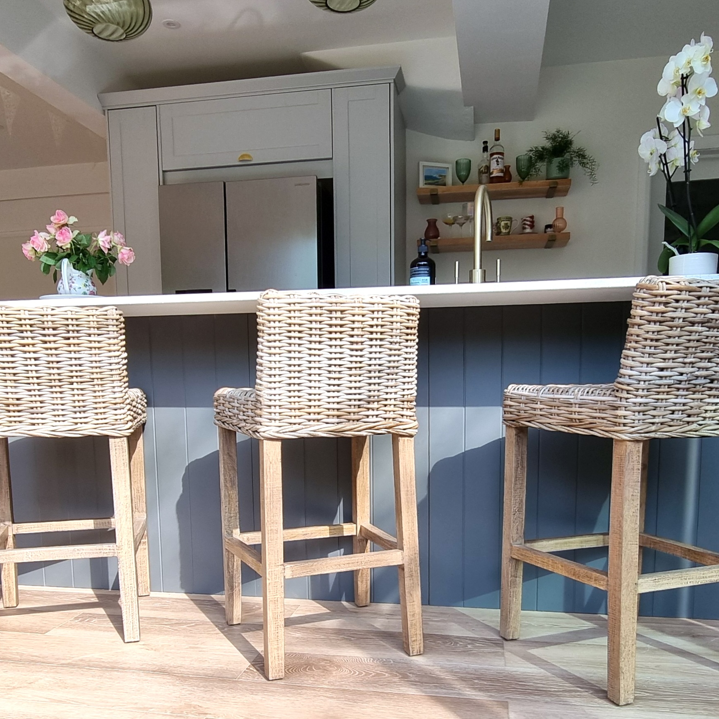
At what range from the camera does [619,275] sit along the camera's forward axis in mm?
3476

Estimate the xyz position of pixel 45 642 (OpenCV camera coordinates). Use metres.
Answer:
(-0.81, 0.73, 1.49)

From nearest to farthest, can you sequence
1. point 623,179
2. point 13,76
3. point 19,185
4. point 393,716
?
point 393,716, point 13,76, point 623,179, point 19,185

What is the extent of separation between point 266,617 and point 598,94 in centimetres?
357

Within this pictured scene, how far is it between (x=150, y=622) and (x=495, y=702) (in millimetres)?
939

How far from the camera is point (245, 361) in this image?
1706 millimetres

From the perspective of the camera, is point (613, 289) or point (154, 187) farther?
point (154, 187)

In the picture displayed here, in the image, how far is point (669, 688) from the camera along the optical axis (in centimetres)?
123

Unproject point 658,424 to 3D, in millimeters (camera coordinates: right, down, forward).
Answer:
(607, 131, 1160)

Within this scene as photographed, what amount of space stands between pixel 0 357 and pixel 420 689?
3.97ft

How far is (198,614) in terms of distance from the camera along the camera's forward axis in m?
1.63

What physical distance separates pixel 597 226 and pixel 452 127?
1.09m

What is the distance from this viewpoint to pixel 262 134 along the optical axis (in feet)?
10.6

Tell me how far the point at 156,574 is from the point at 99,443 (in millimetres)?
445

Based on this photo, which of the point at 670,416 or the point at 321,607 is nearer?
the point at 670,416

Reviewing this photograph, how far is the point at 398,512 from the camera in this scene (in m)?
1.36

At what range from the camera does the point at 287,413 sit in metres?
1.24

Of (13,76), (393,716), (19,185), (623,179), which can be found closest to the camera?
(393,716)

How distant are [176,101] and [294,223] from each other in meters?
1.05

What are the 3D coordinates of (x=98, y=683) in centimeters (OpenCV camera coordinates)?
(-58, 72, 129)

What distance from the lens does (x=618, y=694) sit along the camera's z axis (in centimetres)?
117

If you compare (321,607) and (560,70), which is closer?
(321,607)

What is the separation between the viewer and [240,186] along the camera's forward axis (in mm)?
3209
